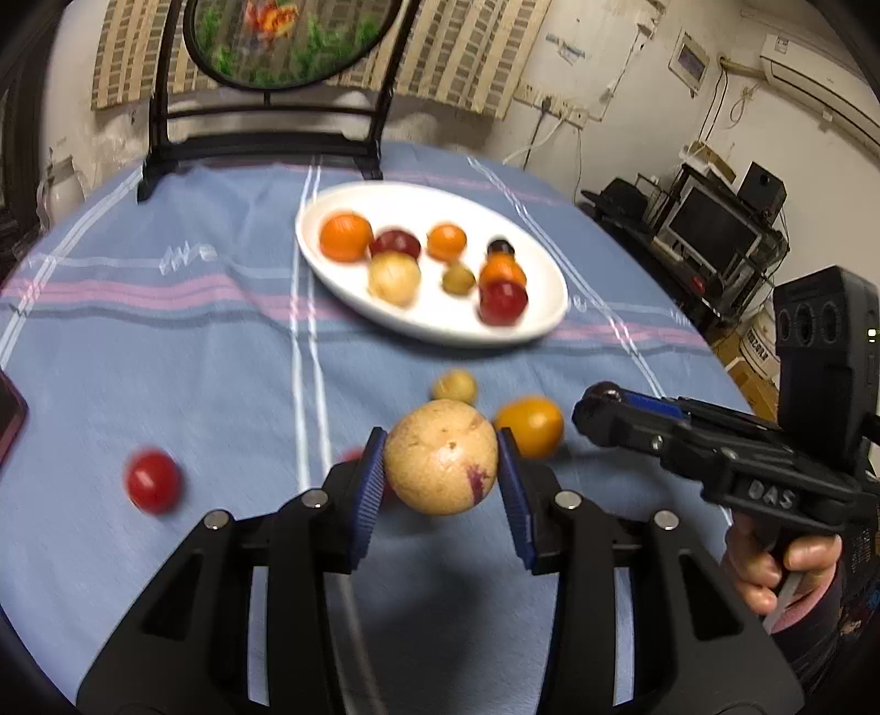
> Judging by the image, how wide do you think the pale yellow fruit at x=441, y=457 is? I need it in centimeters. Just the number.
4
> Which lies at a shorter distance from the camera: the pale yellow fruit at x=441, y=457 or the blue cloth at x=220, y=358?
pale yellow fruit
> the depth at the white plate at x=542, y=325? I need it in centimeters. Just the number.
24
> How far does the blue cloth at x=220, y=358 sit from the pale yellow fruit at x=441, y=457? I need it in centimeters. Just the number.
16
